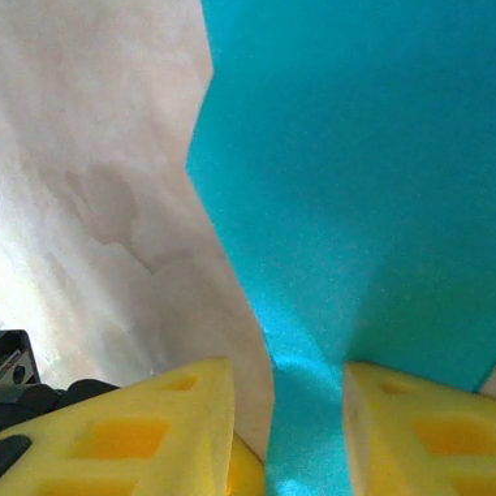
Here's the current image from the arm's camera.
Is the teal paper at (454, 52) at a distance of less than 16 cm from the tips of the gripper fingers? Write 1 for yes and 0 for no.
1

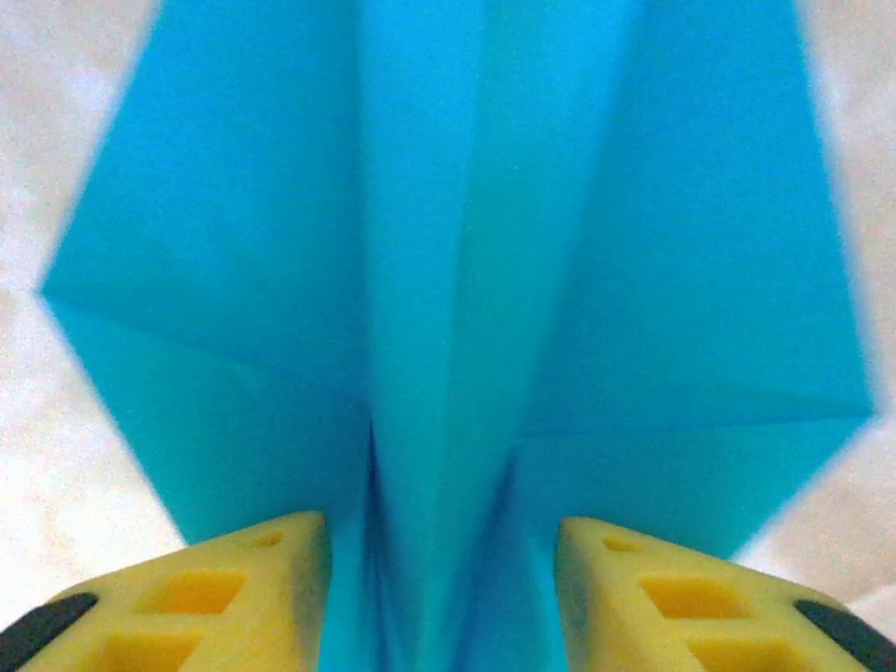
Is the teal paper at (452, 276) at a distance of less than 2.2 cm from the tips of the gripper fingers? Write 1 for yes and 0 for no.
0

